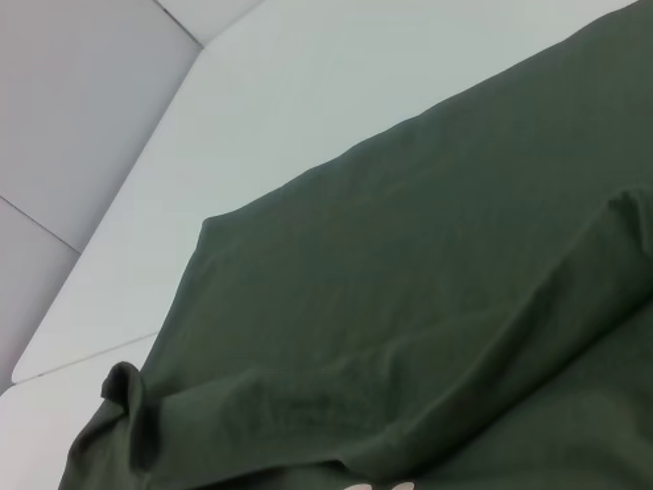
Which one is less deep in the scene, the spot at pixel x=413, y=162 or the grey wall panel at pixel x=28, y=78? spot at pixel x=413, y=162
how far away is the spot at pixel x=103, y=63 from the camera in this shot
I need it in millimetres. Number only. 1080
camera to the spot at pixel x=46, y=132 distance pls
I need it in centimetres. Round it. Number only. 100
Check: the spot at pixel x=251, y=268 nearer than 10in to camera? Nope.
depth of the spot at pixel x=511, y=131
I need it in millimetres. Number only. 461
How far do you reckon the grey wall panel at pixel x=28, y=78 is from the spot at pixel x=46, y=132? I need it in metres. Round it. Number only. 0.07
